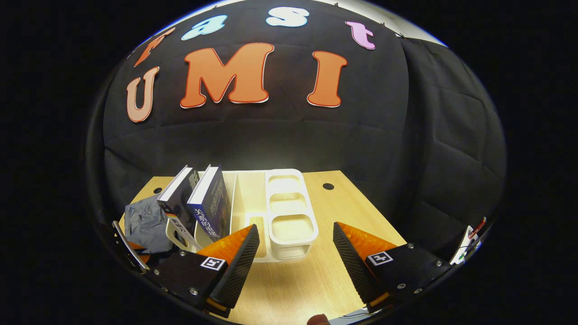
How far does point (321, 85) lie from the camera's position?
49.7 centimetres

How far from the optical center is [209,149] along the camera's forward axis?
569 mm

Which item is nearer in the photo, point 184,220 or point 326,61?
point 184,220

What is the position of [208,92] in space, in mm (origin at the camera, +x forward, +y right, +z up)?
(408, -304, 312)

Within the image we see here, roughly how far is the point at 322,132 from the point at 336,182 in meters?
0.273

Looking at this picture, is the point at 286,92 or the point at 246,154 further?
the point at 246,154

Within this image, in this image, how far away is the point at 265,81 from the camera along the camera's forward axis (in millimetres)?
446

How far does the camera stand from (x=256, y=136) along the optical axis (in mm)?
581

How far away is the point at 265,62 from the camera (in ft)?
1.305

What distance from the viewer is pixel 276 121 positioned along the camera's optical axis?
55.6cm

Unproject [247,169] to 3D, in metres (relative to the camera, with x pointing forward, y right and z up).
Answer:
(0.668, -0.206, -0.015)

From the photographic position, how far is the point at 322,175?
71.3 centimetres

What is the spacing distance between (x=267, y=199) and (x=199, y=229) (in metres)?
0.179

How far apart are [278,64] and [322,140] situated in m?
0.424

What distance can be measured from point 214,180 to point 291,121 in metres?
0.415

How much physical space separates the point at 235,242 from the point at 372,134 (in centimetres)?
79.7

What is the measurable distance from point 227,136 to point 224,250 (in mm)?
553

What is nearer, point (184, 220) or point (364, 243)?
point (364, 243)

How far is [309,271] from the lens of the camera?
267 millimetres

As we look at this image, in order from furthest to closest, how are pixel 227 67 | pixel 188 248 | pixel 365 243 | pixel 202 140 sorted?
1. pixel 202 140
2. pixel 227 67
3. pixel 188 248
4. pixel 365 243

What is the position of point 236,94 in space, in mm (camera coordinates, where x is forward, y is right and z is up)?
(448, -200, 301)

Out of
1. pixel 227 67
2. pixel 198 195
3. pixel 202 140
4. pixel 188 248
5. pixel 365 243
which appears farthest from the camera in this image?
pixel 202 140

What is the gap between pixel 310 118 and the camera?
0.576m
